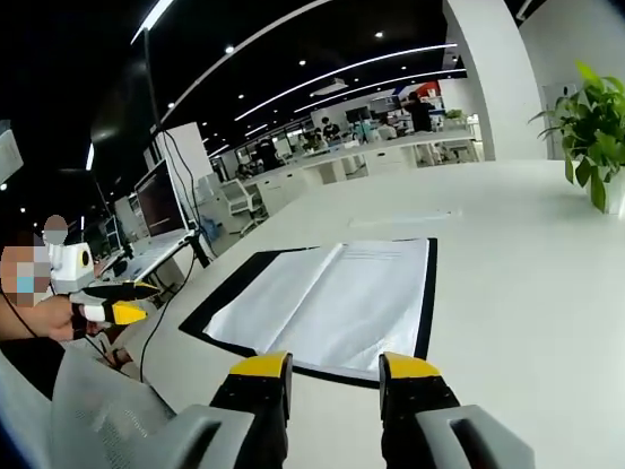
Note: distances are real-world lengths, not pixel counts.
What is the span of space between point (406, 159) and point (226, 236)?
2896mm

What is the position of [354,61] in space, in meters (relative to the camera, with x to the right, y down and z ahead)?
(0.808, -3.751, 4.090)

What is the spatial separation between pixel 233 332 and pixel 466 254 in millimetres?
420

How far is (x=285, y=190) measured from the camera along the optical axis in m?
2.904

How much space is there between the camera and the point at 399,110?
4415 mm

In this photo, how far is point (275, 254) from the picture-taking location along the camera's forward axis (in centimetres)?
62.2

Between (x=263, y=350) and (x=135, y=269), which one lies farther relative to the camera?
(x=135, y=269)

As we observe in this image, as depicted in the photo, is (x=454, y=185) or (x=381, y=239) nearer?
(x=381, y=239)

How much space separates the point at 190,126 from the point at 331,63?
127.09 inches

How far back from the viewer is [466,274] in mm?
305

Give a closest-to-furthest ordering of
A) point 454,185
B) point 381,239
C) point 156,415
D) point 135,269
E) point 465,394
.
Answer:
point 465,394, point 156,415, point 381,239, point 135,269, point 454,185

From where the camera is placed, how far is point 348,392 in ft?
0.688

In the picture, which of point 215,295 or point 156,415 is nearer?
point 156,415

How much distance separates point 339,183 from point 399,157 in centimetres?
139.5

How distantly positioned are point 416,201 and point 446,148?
3782 mm

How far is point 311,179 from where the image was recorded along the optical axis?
2.876m

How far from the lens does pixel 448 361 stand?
0.644 feet

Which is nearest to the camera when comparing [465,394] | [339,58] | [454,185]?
[465,394]

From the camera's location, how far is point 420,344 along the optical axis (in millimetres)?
230

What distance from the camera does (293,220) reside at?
853 mm

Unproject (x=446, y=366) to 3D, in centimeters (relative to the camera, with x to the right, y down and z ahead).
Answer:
(13.9, 13.6, 19.1)

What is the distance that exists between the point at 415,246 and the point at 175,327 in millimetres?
540

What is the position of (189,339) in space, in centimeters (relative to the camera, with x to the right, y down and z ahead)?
(-24.7, 20.0, 39.1)
